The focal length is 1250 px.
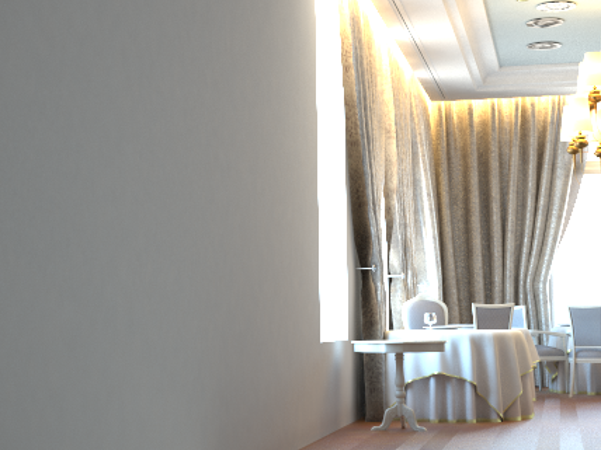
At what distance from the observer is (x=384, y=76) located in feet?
45.6

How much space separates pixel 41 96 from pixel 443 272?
13.4 metres

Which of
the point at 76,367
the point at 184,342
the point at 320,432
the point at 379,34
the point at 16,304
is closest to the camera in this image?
the point at 16,304

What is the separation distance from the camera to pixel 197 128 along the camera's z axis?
269 inches

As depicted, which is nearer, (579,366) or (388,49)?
(388,49)

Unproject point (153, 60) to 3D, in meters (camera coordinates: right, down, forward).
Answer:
(-0.73, -0.81, 6.11)

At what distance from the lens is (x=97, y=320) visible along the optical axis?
528cm

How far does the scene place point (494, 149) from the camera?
17771mm

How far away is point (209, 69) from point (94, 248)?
2.14 meters

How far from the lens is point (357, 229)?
473 inches

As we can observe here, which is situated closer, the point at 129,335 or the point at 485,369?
the point at 129,335

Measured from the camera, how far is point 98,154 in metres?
5.33

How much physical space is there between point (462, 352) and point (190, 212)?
5584 millimetres

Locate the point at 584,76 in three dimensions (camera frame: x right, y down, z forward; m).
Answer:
(2.83, -1.49, 12.48)

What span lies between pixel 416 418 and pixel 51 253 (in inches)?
292

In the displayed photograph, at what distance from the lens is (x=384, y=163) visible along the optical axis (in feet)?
43.1

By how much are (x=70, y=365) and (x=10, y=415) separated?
58 centimetres

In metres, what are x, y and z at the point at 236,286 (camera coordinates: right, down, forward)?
(-0.39, 0.37, 7.60)

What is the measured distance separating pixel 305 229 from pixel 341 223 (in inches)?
76.7

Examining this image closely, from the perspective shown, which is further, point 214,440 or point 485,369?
point 485,369

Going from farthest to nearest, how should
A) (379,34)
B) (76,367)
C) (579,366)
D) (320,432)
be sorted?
(579,366) → (379,34) → (320,432) → (76,367)

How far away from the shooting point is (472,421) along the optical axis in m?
11.6

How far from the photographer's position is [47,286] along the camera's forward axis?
4755mm
